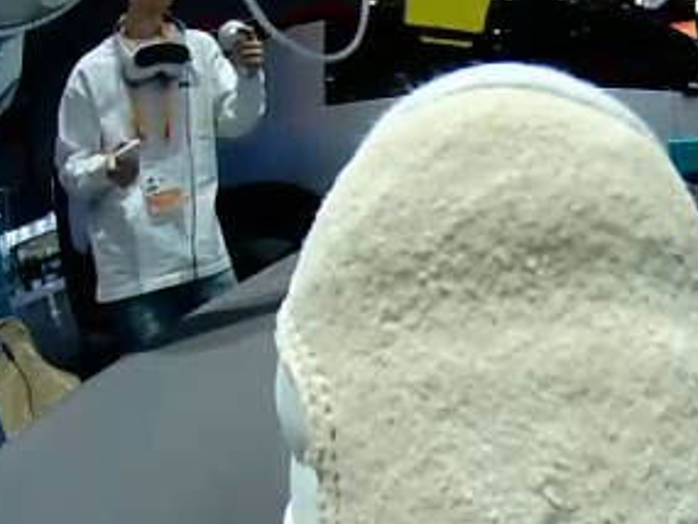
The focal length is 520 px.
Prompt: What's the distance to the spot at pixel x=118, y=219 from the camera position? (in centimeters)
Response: 114.9 cm.

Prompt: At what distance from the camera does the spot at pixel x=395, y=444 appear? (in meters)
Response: 0.062 m.

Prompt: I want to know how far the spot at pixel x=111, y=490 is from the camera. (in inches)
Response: 8.8 in.

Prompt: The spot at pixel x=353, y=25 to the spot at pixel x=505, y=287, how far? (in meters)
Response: 2.890 m.

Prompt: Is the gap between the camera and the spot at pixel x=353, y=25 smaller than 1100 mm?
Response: No.

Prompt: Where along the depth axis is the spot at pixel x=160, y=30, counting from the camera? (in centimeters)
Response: 119.7 cm.

